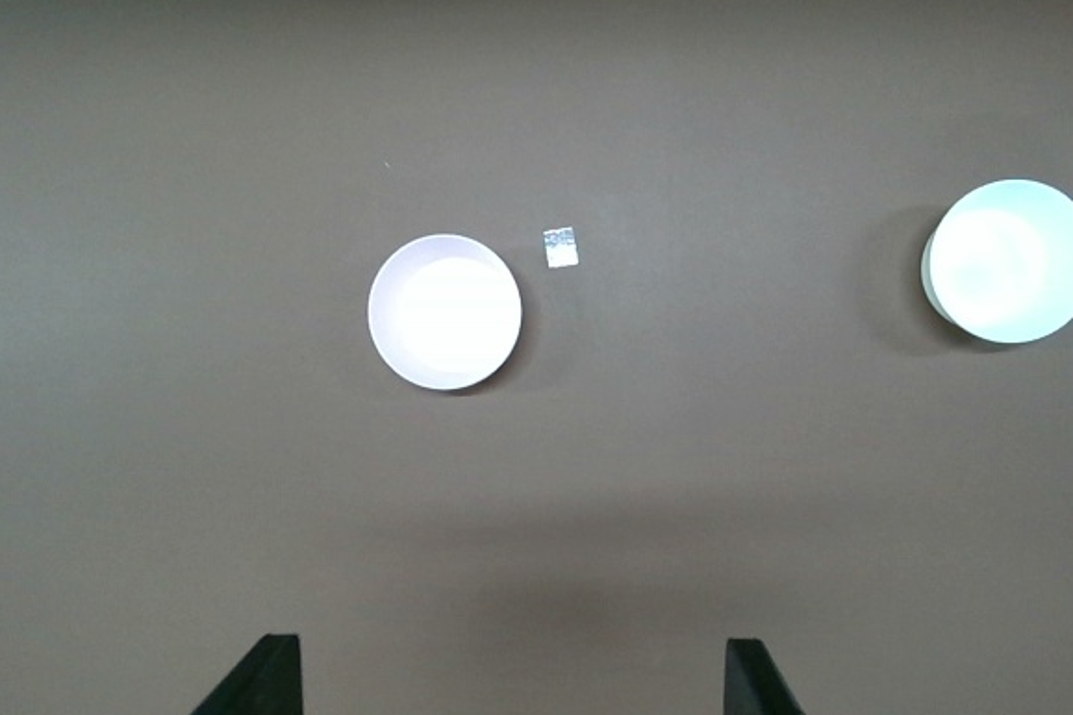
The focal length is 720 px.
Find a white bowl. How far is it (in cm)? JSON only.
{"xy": [1010, 260], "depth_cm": 54.8}
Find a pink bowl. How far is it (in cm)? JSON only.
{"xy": [447, 312], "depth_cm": 59.2}
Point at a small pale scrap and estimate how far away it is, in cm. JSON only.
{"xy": [560, 249], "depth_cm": 58.7}
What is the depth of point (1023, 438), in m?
0.562
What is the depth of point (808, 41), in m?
0.568
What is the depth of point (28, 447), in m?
0.622
